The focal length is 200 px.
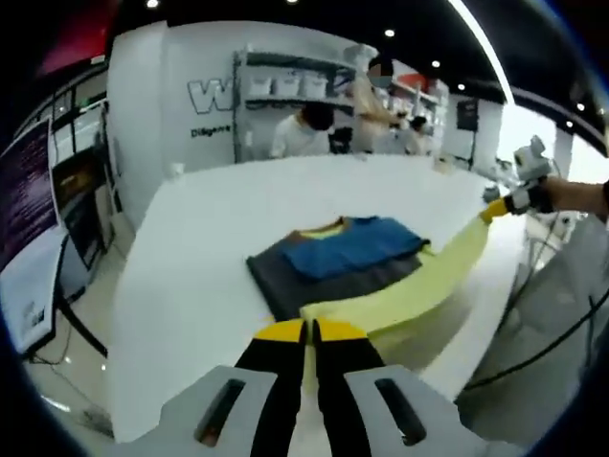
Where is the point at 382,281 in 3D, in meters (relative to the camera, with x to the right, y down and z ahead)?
(0.129, 0.087, 0.313)

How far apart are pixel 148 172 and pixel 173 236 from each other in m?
2.175

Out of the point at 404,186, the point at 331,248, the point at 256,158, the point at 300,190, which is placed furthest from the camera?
the point at 256,158

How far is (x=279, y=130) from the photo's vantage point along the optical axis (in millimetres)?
1350

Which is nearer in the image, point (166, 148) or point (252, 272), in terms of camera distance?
point (252, 272)

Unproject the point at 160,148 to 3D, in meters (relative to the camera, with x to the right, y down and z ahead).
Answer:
(-1.693, -0.927, 1.818)

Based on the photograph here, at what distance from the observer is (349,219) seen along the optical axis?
47.4 centimetres

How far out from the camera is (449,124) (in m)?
3.566

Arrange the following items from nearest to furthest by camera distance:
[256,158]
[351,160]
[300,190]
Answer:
[300,190]
[351,160]
[256,158]

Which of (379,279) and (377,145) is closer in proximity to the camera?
(379,279)

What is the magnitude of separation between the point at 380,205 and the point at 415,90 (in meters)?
3.622

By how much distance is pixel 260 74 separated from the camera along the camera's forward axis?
2.112 metres

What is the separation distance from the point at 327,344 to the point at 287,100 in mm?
2555

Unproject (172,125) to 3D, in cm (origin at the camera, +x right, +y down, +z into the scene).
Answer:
(-161.7, -125.9, 187.6)

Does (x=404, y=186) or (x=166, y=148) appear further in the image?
(x=166, y=148)

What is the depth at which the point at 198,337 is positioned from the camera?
0.712 ft

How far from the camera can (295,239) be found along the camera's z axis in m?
0.412

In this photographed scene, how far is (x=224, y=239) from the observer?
41.8 centimetres

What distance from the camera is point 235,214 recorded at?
517 mm

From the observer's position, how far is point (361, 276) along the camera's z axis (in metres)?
0.325

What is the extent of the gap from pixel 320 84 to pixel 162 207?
90.61 inches

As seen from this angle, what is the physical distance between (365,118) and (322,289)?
5.540 feet

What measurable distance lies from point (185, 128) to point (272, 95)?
116.2 centimetres
